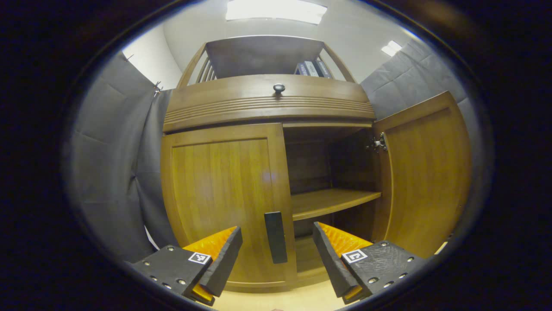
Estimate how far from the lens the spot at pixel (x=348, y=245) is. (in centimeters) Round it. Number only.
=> 8
